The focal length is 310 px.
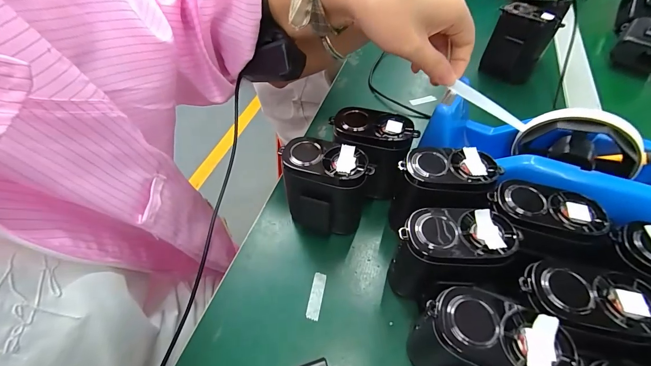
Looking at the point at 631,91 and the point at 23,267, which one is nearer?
the point at 23,267

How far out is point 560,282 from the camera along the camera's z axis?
0.173 meters

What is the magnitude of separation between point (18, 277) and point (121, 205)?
63 mm

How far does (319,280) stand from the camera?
258mm

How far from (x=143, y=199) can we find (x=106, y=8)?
0.421ft

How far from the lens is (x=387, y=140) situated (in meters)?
0.246

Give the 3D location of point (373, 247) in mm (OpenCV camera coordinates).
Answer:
(43, 59, 279)

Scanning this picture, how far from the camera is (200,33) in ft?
0.870

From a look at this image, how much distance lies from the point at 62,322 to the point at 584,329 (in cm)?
28.3

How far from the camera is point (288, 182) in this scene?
0.237 metres

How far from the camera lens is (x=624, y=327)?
0.160 m

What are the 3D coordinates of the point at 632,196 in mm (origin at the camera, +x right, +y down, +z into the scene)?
(212, 9, 213)

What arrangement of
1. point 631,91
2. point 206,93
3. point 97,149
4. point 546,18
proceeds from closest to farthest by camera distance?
1. point 97,149
2. point 206,93
3. point 546,18
4. point 631,91

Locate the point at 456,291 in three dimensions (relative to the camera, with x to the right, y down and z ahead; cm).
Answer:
(7.3, 6.1, 17.2)

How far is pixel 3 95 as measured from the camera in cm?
12.9

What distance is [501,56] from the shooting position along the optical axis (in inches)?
15.99

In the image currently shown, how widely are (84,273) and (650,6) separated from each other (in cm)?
79.5

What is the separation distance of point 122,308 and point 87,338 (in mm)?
31

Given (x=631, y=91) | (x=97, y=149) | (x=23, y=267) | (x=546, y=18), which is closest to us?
(x=23, y=267)

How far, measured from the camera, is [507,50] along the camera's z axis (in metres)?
0.398

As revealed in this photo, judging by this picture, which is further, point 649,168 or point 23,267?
point 649,168

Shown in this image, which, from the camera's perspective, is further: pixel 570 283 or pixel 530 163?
pixel 530 163

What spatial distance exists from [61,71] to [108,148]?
4.8 cm
